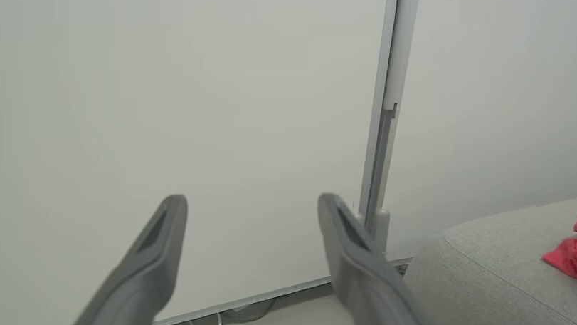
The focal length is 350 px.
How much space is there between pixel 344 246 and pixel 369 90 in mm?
709

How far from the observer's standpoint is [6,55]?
464 mm

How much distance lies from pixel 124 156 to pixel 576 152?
1366mm

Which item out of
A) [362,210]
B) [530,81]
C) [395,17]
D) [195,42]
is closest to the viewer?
[195,42]

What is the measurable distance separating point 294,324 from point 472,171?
0.628 meters

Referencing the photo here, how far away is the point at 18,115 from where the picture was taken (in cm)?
48.9

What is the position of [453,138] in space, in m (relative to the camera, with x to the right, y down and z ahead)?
(0.414, -0.059, 0.907)

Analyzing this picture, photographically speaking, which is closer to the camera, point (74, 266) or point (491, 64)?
point (74, 266)

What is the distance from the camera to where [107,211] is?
587 millimetres

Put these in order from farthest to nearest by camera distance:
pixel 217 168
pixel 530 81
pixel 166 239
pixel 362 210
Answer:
pixel 530 81 → pixel 362 210 → pixel 217 168 → pixel 166 239

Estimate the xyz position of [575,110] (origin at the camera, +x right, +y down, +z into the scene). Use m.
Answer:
(0.868, -0.156, 1.098)

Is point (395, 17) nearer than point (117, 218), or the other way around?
point (117, 218)

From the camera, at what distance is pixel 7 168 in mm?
501

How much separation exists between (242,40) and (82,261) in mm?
487

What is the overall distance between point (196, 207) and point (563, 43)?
104.4cm

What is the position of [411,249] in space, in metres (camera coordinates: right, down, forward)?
(0.341, 0.240, 0.981)

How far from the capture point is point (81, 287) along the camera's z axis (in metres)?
0.605

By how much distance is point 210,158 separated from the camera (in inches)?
25.33

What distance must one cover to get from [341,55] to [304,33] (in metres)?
0.093

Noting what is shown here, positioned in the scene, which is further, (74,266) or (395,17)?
(395,17)

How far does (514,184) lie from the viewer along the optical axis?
1.089 m

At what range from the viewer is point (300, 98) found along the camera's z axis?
69.0 centimetres

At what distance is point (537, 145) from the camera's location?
1074 millimetres
